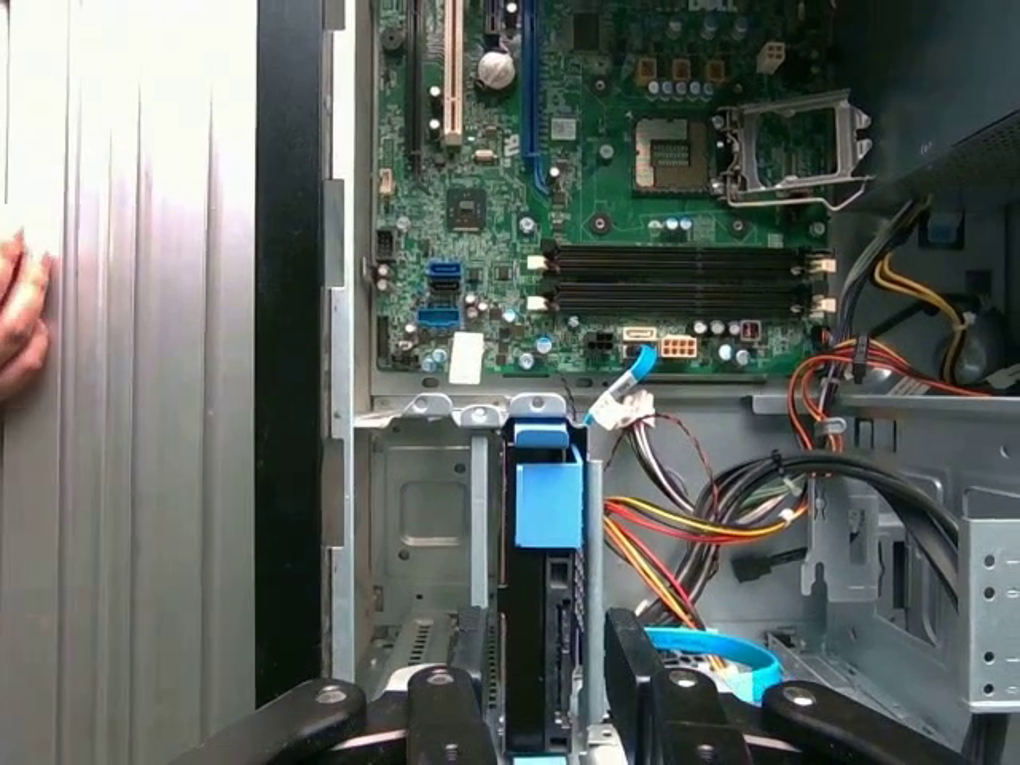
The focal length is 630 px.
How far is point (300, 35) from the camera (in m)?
0.177
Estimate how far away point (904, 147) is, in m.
0.290
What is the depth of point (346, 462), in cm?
18.5
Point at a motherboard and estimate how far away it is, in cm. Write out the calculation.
Pixel: (603, 171)
Endpoints: (378, 187), (832, 187)
Apparent size = 832 − 378 = 454 px
Real size ≈ 23.7 cm
Distance = focal length × real size / apparent size = 630 × 23.7 / 454 = 32.9 cm
